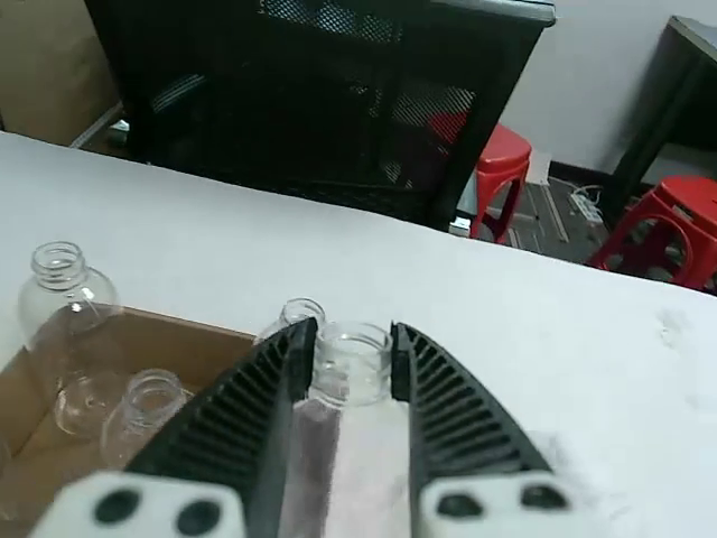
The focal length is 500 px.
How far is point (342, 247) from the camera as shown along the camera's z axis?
459 millimetres

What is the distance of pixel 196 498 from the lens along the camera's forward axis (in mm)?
73

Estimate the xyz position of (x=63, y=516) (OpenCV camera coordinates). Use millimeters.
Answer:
(-42, 34, 69)

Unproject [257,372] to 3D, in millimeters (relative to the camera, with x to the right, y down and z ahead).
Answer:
(-25, 23, 112)

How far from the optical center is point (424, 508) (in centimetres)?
7.4

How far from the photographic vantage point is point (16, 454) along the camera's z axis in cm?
26.6

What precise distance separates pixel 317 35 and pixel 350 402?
1.720 ft

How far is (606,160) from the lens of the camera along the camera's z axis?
2108mm

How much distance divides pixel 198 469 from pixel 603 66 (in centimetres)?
215.9

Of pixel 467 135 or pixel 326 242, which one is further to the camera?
pixel 467 135

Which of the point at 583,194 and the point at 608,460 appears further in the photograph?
the point at 583,194

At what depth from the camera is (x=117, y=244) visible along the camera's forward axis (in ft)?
1.319

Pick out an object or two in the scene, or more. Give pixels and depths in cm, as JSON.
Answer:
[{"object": "open bottle", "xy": [353, 361], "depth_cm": 13.1}]

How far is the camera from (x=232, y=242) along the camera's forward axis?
1.419 feet

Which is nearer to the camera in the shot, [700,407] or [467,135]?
[700,407]

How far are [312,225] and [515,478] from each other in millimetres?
410

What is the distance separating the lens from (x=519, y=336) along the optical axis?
41.5cm

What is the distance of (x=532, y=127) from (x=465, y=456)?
216.1 centimetres
